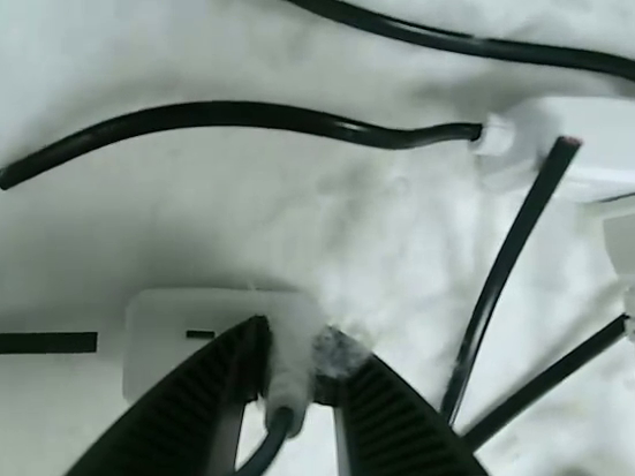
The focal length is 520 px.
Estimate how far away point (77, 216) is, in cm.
11.9
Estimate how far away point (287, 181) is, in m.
0.121
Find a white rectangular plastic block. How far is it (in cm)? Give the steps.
Location: (625, 158)
Opposite edges: (576, 97), (576, 199)
Apparent size = 199 − 97 = 102 px
Physical size ≈ 2.4 cm
Depth = focal length × physical size ÷ apparent size = 520 × 2.4 ÷ 102 = 12.2 cm
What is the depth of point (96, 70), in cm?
11.2
